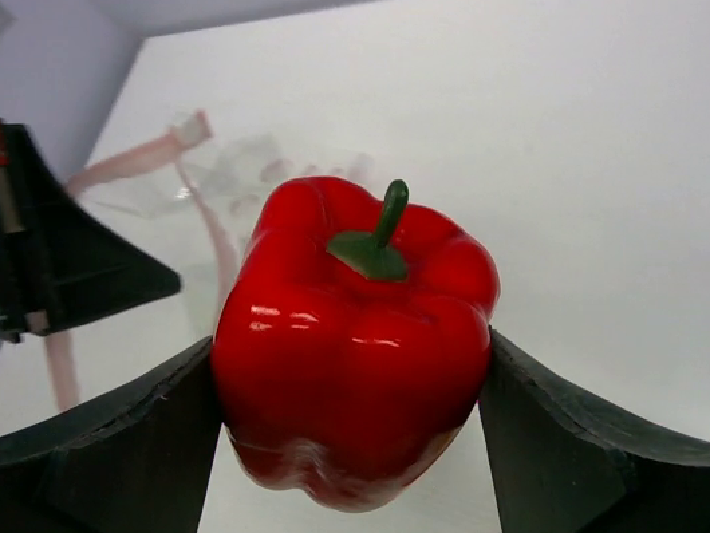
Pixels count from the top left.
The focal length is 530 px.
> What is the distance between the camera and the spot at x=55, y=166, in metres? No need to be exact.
approximately 0.79 m
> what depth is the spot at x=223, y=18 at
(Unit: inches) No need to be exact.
approximately 30 in
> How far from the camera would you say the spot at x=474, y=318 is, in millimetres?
approximately 121 mm
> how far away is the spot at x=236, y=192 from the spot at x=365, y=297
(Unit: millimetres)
approximately 504 mm
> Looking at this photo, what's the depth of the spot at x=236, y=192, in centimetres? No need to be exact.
approximately 60 cm
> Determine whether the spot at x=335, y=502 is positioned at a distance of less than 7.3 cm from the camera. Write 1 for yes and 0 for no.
0
